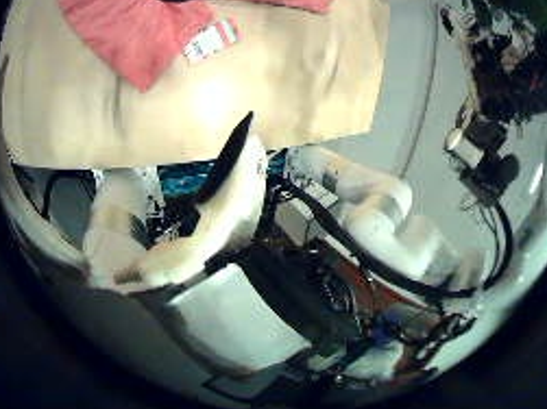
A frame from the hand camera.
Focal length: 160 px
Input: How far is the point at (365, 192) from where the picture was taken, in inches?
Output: 13.1 inches
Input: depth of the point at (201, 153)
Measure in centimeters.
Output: 27.7 centimeters
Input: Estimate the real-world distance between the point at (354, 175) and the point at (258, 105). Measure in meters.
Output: 0.256 meters
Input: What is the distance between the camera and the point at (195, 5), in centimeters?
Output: 8.8 centimeters
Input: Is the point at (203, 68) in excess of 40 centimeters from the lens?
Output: no
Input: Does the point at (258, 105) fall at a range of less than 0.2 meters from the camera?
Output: no
